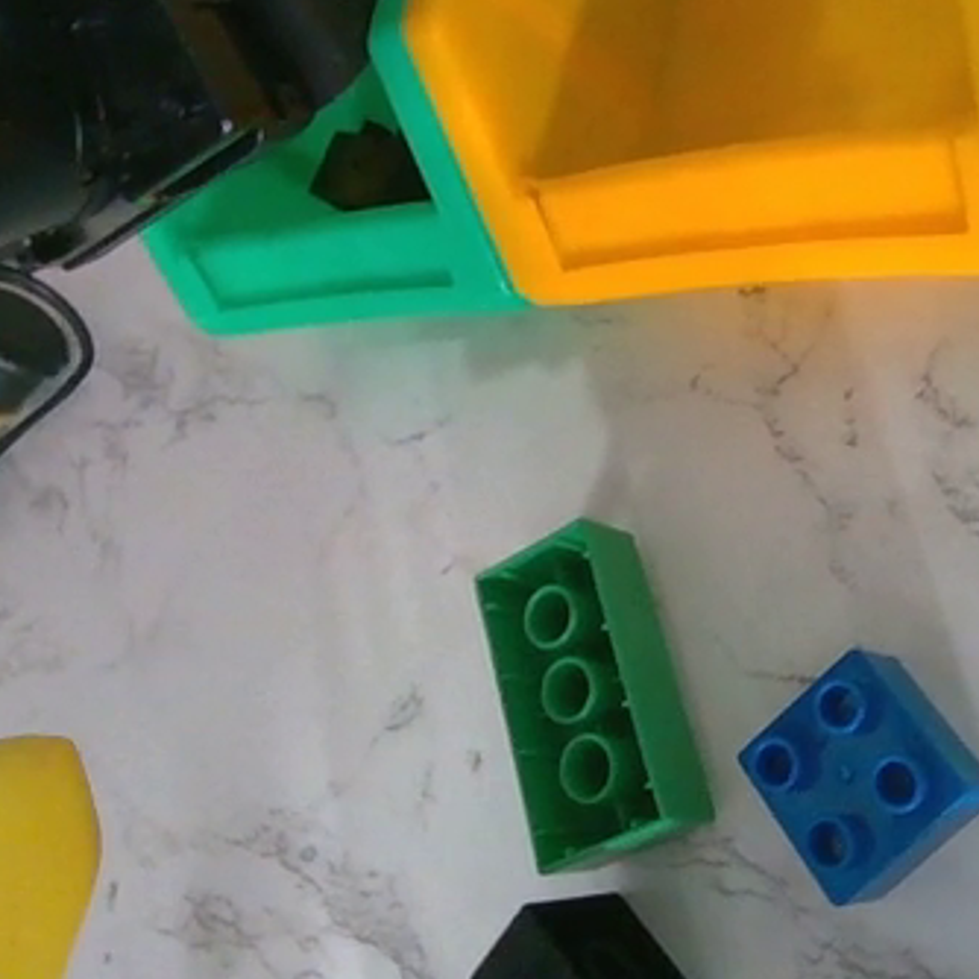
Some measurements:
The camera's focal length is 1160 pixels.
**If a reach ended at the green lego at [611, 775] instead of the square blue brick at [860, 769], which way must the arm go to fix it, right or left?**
right

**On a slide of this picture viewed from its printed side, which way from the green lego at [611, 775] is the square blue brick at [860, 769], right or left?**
right

